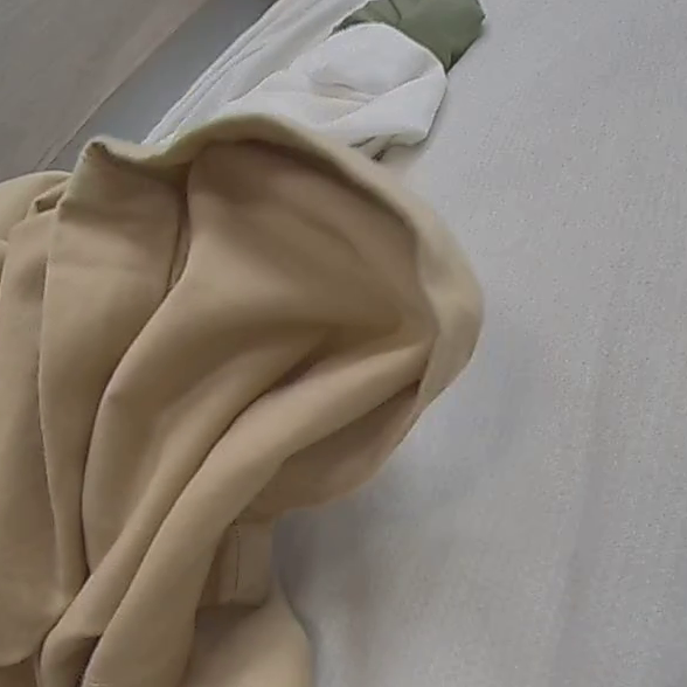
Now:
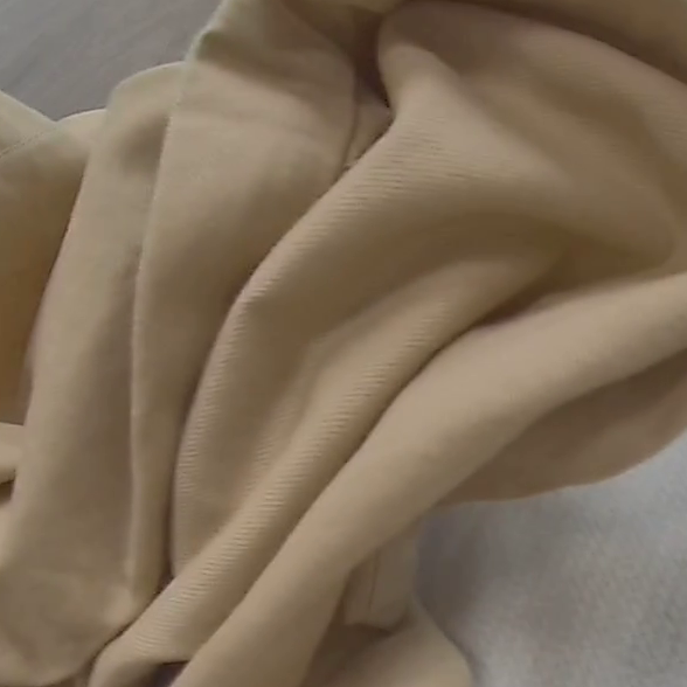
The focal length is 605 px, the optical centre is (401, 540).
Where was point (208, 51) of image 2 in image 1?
[66, 214]
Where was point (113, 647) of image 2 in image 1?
[54, 632]
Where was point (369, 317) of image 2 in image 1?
[185, 406]
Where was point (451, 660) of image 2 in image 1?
[292, 626]
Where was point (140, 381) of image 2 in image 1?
[51, 455]
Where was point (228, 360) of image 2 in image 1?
[102, 441]
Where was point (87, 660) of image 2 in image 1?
[37, 643]
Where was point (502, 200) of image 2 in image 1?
[253, 326]
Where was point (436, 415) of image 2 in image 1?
[224, 470]
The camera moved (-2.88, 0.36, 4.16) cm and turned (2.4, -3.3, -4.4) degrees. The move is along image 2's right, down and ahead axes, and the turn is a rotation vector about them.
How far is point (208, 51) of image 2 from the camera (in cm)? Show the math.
Same point in image 1: (66, 214)
Lens distortion: too large to triangulate
Estimated depth ≈ 7.0 cm
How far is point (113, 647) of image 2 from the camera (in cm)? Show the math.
Same point in image 1: (54, 632)
Lens distortion: too large to triangulate
Estimated depth ≈ 9.4 cm
